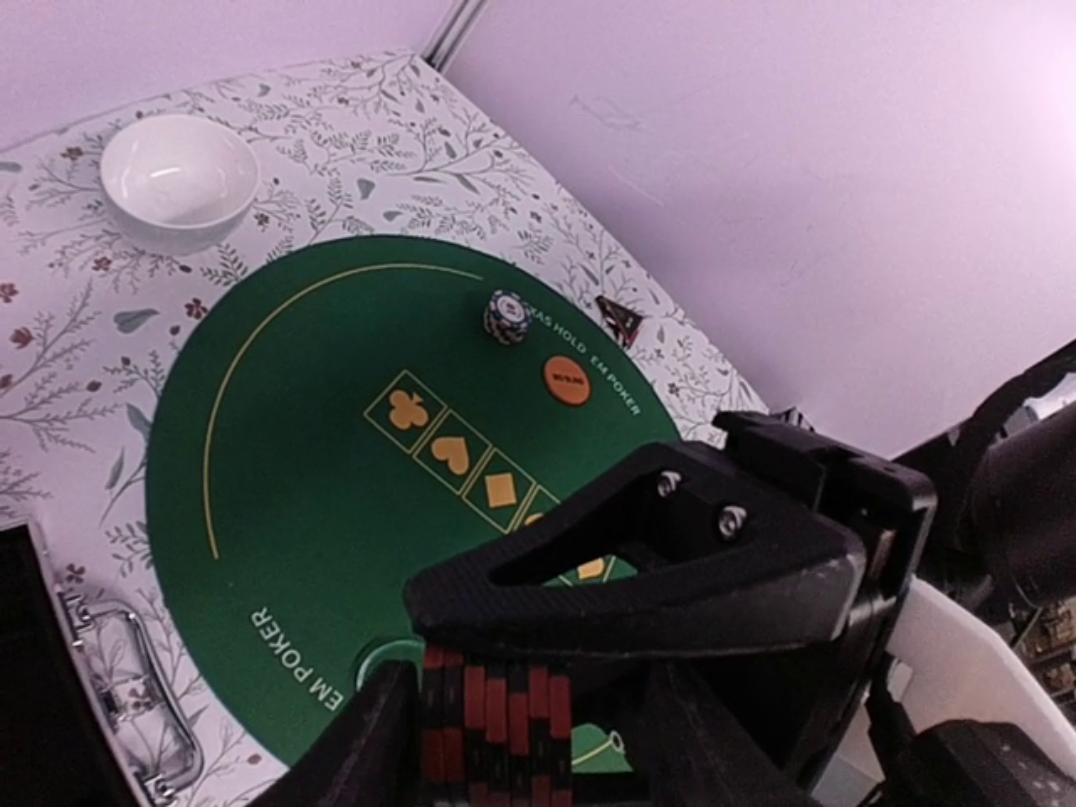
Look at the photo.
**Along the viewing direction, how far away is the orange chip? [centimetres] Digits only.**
51.8

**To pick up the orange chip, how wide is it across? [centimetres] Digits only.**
4.9

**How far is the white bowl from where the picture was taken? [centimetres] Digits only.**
34.9

